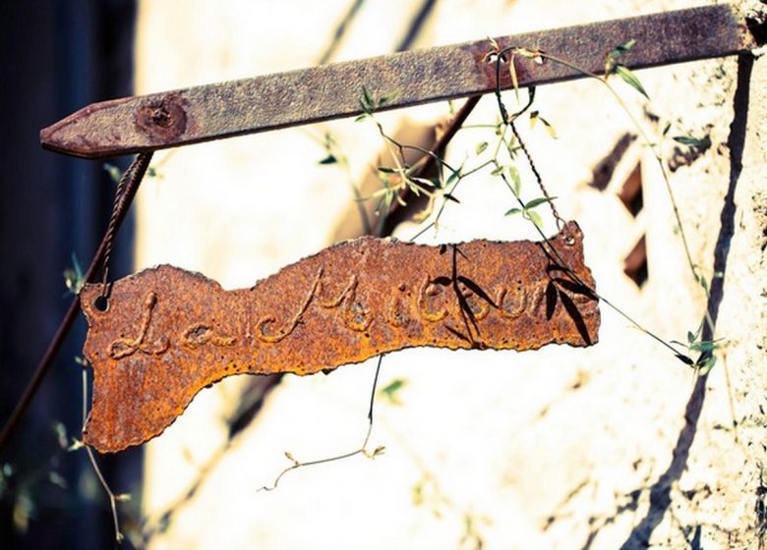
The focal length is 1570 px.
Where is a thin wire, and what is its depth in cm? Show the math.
Position in the image: (517, 136)
Edge pixels: (496, 53), (568, 238)
Apparent size = √((568 - 496)² + (238 - 53)²) = 199 px
Real size ≈ 15.7 cm
Depth = focal length · real size / apparent size = 1570 · 15.7 / 199 = 123.9 cm
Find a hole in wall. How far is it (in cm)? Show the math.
Position in the image: (637, 263)
Edge pixels: (636, 285), (642, 235)
Apparent size = √((642 - 636)² + (285 - 235)²) = 50 px
Real size ≈ 4.8 cm
Depth = focal length · real size / apparent size = 1570 · 4.8 / 50 = 150.7 cm
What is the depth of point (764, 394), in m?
1.290
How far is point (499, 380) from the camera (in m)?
1.581
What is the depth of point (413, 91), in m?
1.252
